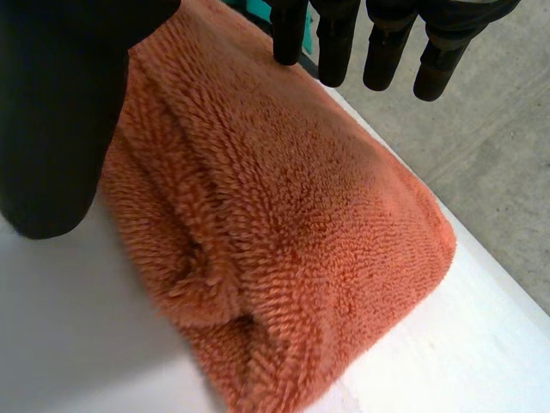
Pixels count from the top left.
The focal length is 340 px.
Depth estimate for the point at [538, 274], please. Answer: 52.0 centimetres
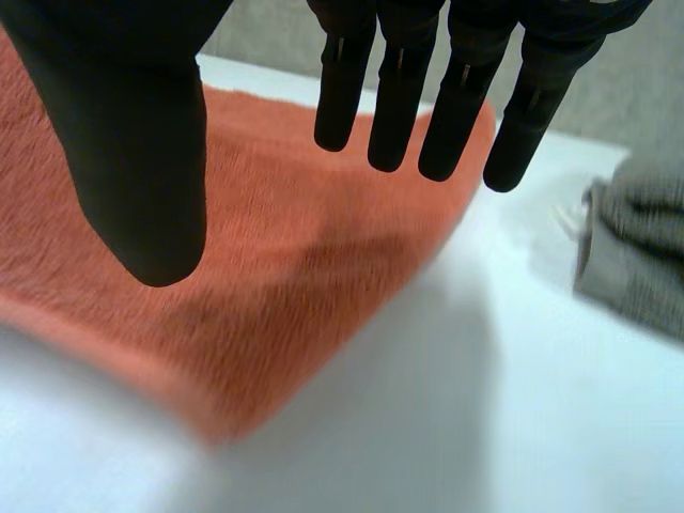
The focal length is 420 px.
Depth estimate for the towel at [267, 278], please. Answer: 20.1 centimetres
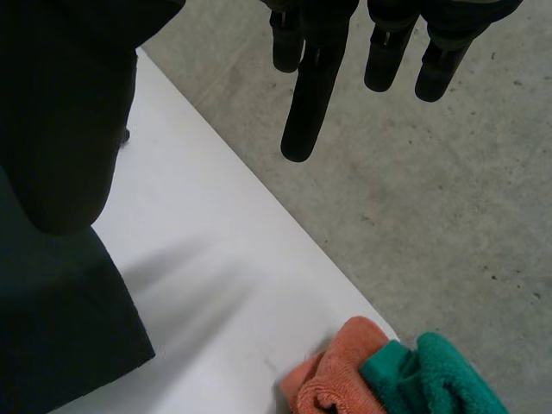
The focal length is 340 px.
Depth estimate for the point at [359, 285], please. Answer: 68.9 centimetres
